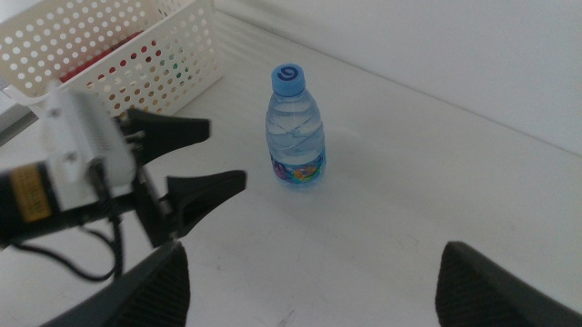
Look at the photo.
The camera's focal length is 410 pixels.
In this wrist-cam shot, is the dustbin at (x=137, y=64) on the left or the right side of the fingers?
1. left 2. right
1. left

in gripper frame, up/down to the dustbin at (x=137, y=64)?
0.4 in up

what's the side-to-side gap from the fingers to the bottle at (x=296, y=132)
0.1 in to the left

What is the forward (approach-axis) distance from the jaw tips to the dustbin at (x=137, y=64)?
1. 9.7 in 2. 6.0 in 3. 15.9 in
3. 15.9 in

